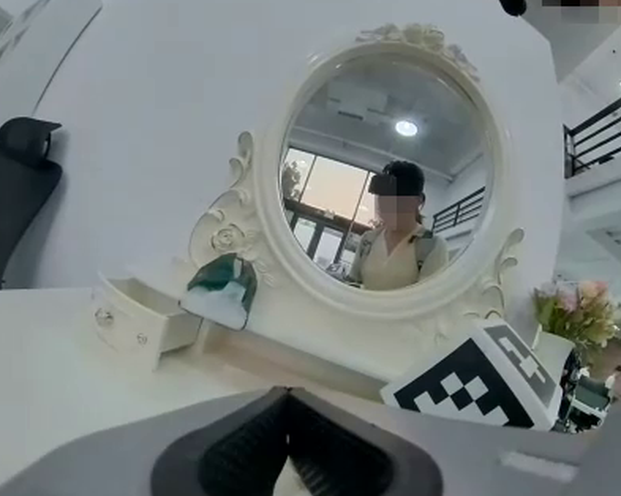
Can the camera see the green packet right now? Yep
which one is more distant the small white drawer or the surface at (89, 242) surface at (89, 242)
